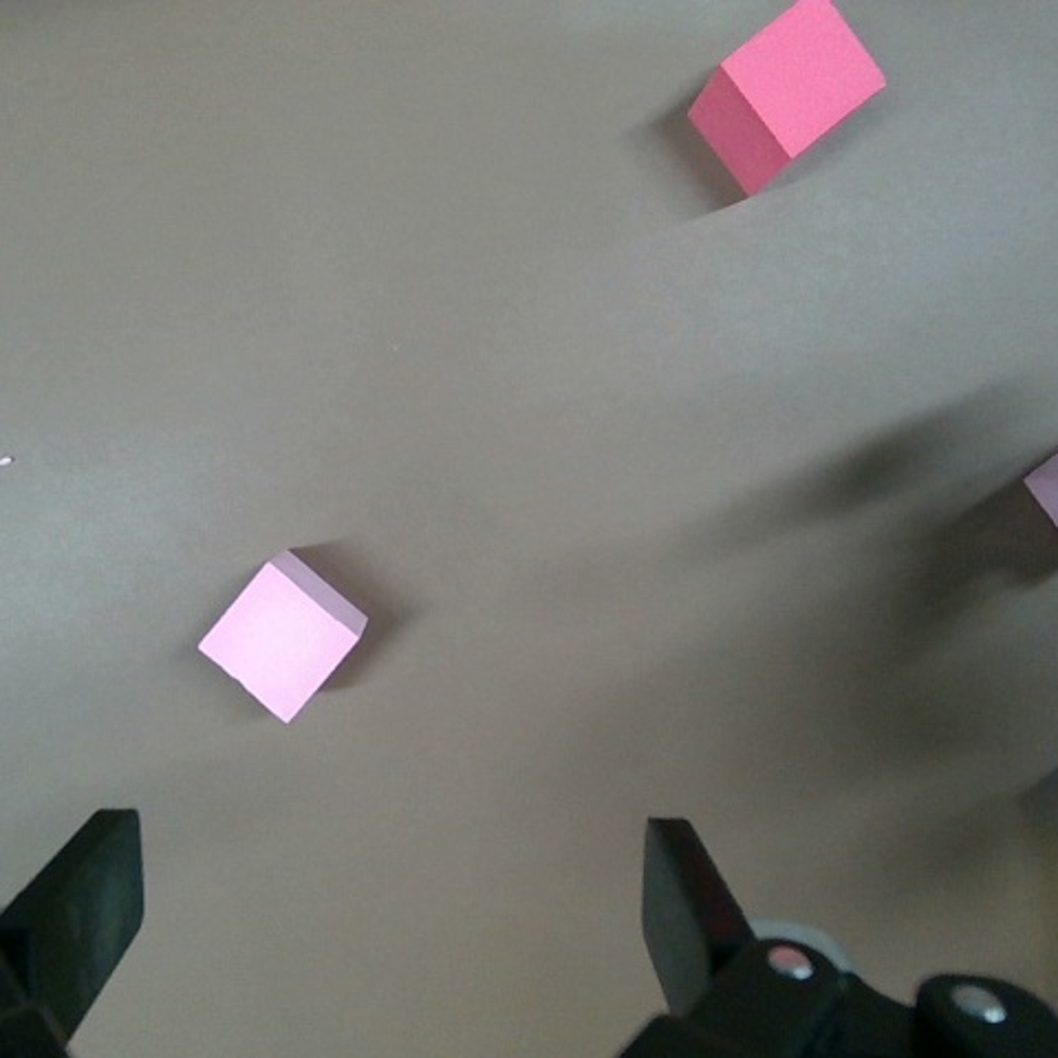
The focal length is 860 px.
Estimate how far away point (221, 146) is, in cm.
48.0
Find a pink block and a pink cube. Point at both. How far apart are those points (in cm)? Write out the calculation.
Pink block: pixel (287, 633), depth ≈ 44.2 cm
Pink cube: pixel (801, 76), depth ≈ 42.1 cm
Offset in the image plane ≈ 38.0 cm
Depth offset = 44.2 - 42.1 = 2.1 cm
Total distance = sqrt(offset in the image plane^2 + depth offset^2) = sqrt(38.0^2 + 2.1^2) = 38.1 cm
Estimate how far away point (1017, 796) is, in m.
0.514
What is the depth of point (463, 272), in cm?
48.6
